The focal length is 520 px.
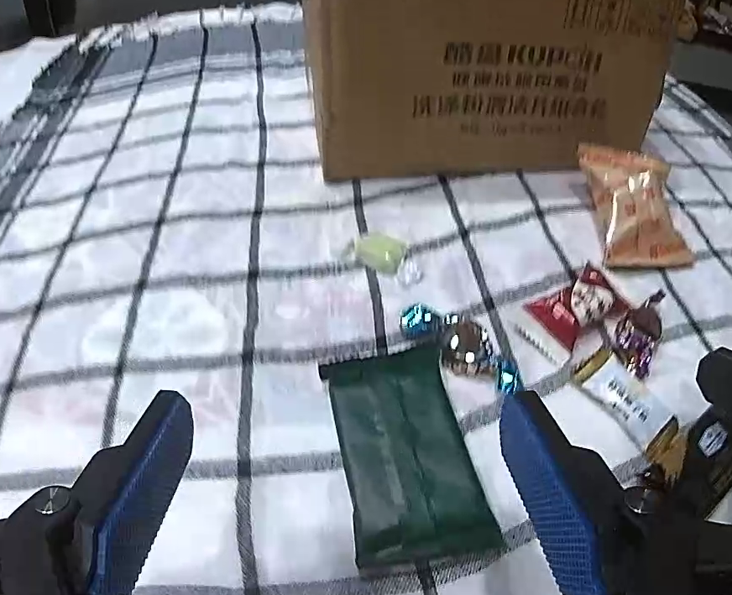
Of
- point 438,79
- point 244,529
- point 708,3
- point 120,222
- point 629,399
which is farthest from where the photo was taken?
point 708,3

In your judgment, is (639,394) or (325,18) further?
(325,18)

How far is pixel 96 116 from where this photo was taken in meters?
0.382

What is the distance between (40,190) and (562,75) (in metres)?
0.356

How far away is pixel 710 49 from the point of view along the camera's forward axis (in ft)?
5.704

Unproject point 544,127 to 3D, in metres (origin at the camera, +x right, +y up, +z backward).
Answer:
(0.113, 0.105, -0.298)

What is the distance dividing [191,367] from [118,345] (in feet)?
0.134

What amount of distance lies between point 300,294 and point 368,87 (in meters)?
0.117

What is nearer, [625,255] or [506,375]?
[506,375]

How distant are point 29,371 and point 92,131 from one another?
239 mm

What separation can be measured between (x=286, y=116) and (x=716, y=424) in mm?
347

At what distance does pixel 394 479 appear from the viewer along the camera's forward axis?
0.179 meters

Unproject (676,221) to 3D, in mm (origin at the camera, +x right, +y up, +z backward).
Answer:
(209, 47, -300)

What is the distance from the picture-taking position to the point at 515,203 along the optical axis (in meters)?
0.305

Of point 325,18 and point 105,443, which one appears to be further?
point 325,18

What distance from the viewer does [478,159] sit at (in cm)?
31.2

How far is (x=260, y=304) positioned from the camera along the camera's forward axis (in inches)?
9.65

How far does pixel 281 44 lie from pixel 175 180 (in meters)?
0.254

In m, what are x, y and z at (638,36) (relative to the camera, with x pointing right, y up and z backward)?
(0.167, 0.154, -0.252)

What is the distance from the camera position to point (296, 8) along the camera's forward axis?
0.579 meters

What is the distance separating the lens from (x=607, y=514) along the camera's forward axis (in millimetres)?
75

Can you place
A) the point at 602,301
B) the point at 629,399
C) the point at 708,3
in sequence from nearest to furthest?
the point at 629,399 → the point at 602,301 → the point at 708,3

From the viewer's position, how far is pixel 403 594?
157 millimetres
